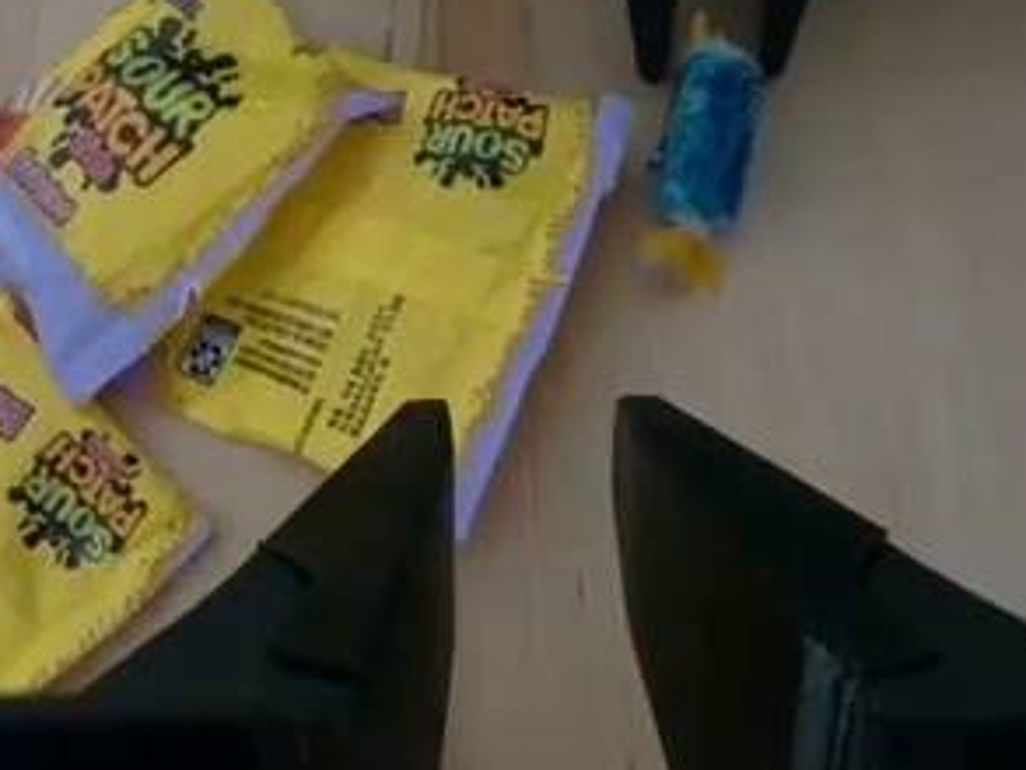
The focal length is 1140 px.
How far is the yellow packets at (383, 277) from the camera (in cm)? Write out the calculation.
Real span: about 7.3 cm
Edges: (305, 463), (466, 82)
Apparent span = sqrt((466 - 305)^2 + (463 - 82)^2) = 414 px
Distance = focal length * real span / apparent span = 1140 * 7.3 / 414 = 20.1 cm
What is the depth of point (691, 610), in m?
0.08
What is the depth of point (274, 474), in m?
0.20
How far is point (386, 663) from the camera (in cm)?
6.2
